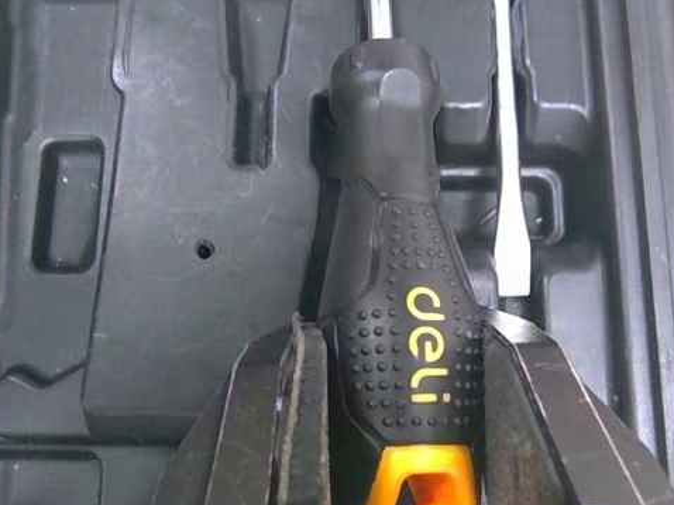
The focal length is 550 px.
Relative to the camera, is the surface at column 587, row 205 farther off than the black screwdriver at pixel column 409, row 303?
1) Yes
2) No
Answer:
1
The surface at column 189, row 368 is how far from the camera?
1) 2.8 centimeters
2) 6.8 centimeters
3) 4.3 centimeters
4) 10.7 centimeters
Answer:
4
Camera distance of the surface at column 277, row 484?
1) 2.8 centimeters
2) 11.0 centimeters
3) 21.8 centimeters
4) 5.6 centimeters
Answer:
4
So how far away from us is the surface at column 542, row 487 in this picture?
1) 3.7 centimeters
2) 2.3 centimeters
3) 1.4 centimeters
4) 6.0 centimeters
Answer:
4
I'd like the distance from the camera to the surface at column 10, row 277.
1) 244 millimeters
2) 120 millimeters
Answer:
2
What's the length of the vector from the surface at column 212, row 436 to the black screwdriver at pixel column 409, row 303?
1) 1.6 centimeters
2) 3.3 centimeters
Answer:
2
